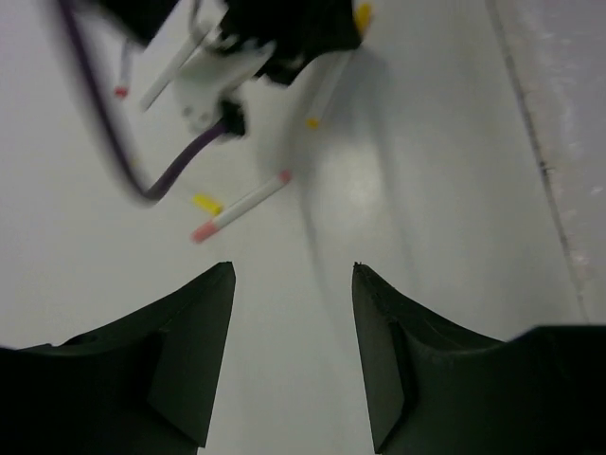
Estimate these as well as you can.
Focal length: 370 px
Query: Which has more distance from the camera: the spot at pixel 341,69 or the spot at pixel 40,29?
(A) the spot at pixel 341,69
(B) the spot at pixel 40,29
Result: B
Query: Let me know the depth of the pink-tipped white pen at 241,206.
(A) 13.4 cm
(B) 7.9 cm
(C) 38.0 cm
(D) 22.5 cm
Result: C
Query: Distance of the pink-tipped white pen at 241,206 relative to the spot at pixel 361,83?
(A) 16.6 cm
(B) 30.1 cm
Result: A
Query: Depth of the loose yellow cap at 206,203 from the viewer?
(A) 84.2 cm
(B) 39.1 cm
Result: B
Query: The spot at pixel 235,328 is less than 20 cm from camera, true?
(A) No
(B) Yes
Result: A
Query: Say the depth of the spot at pixel 163,80.
(A) 41.6 cm
(B) 91.1 cm
(C) 19.0 cm
Result: A
Query: distance from the spot at pixel 163,80 to the loose yellow cap at 206,203?
(A) 7.1 cm
(B) 15.4 cm
Result: B
